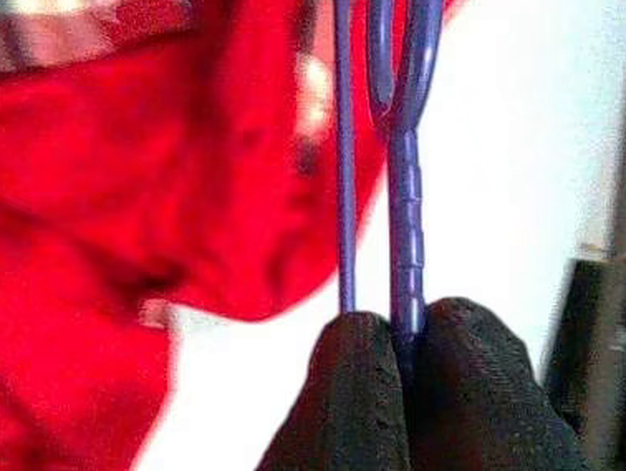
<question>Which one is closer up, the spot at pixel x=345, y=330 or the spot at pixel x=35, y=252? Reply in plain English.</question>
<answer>The spot at pixel x=345, y=330, it seems.</answer>
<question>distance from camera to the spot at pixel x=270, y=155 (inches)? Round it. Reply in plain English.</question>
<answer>It's about 8 in away.</answer>
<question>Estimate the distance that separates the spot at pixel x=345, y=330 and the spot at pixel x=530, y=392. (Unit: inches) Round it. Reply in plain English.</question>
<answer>My estimate is 1 in.</answer>
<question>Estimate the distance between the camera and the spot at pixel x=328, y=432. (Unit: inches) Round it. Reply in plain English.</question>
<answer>The depth is 3 in.</answer>
